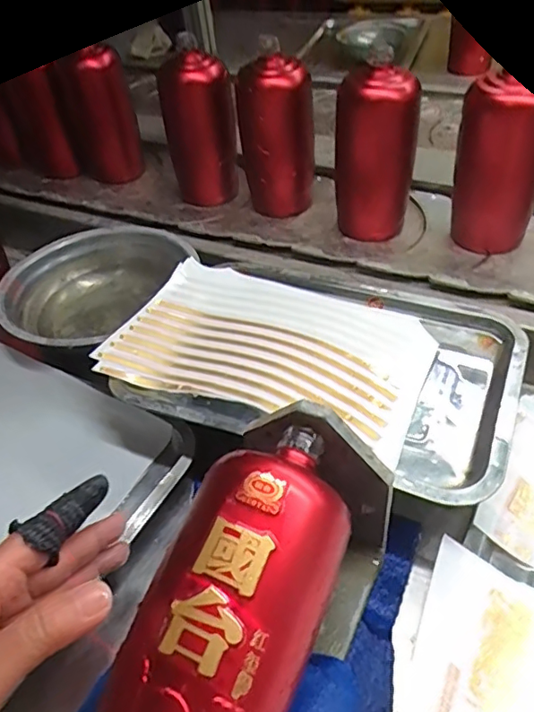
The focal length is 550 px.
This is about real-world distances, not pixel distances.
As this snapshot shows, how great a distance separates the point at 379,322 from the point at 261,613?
295 millimetres

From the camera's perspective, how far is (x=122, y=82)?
28.61 inches

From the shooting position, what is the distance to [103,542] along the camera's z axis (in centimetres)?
33.0

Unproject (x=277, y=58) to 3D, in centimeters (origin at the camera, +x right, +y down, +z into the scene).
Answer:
(1.1, -31.6, 58.1)

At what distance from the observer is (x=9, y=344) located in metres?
0.579

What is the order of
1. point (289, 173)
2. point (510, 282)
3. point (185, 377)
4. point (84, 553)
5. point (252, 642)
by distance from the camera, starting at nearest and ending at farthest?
point (252, 642) < point (84, 553) < point (185, 377) < point (510, 282) < point (289, 173)

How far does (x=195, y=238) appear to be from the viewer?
2.078 ft

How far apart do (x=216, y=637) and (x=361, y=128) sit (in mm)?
497

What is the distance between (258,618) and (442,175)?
1.945 feet

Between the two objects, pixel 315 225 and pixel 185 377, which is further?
pixel 315 225

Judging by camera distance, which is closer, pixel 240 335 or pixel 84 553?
pixel 84 553

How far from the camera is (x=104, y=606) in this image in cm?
24.5

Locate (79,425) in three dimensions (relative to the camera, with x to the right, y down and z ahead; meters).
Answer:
(-0.169, 0.063, 0.492)

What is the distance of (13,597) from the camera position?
0.269 metres

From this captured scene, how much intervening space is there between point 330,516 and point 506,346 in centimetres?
23.9

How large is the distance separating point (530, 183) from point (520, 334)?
0.617 feet

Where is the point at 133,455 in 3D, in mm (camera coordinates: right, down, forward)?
(-111, 83, 454)

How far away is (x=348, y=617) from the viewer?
0.336 metres

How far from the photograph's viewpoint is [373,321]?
478 millimetres

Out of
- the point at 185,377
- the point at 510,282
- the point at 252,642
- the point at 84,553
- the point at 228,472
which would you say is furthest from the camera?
the point at 510,282

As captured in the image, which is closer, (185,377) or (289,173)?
(185,377)

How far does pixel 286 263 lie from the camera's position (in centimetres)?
56.4

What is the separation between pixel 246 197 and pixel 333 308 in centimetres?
30.5
